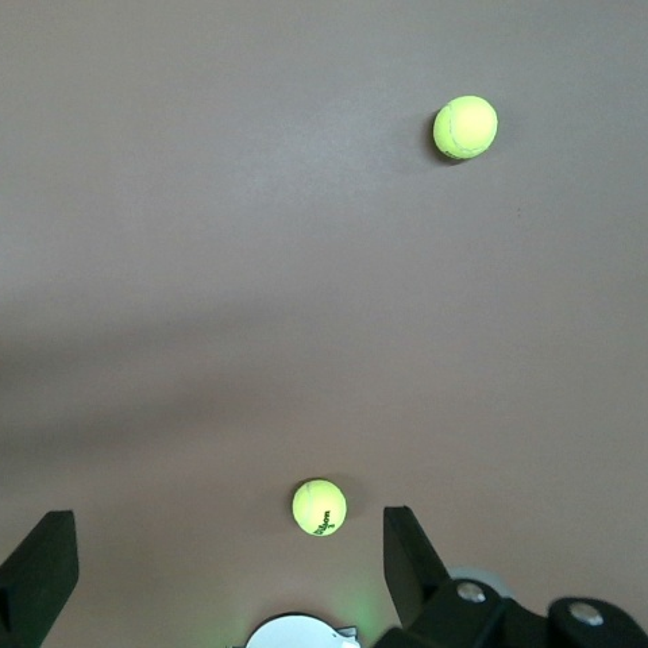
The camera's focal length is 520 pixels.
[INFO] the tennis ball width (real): 7 centimeters
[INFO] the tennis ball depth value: 65 centimeters
